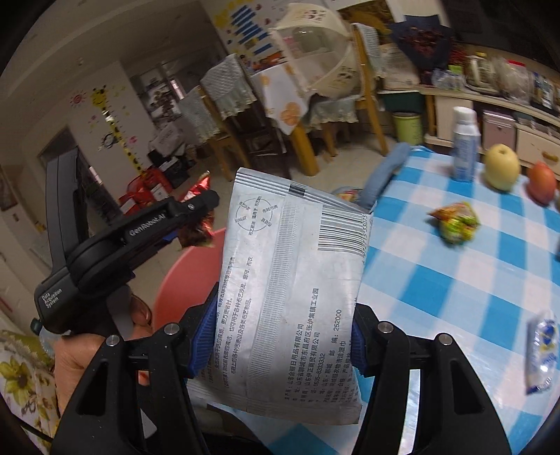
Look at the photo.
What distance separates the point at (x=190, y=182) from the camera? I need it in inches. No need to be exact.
Estimated at 102 in.
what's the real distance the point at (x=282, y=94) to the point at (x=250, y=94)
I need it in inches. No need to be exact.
roughly 8 in
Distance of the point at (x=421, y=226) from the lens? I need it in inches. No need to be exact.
Roughly 11 in.
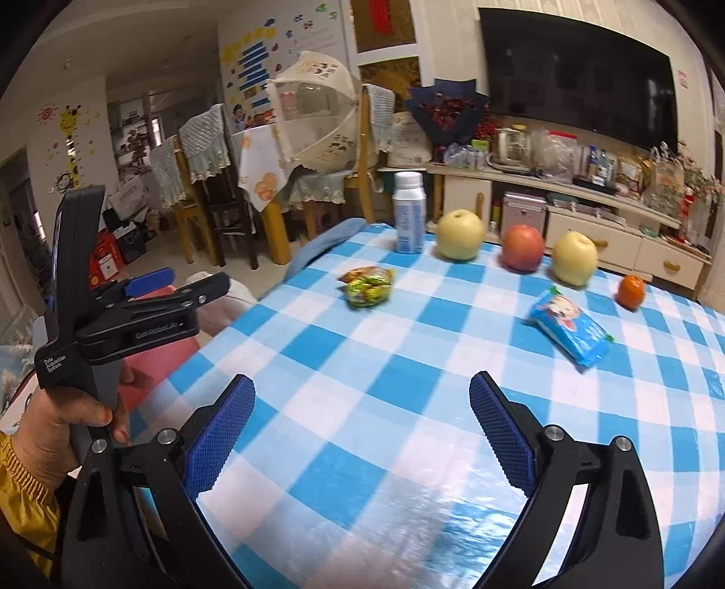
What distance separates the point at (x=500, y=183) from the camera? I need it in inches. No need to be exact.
Estimated at 47 in.
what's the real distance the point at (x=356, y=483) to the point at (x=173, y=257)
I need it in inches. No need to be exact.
roughly 98 in
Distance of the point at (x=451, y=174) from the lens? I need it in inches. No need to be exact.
Roughly 49 in.
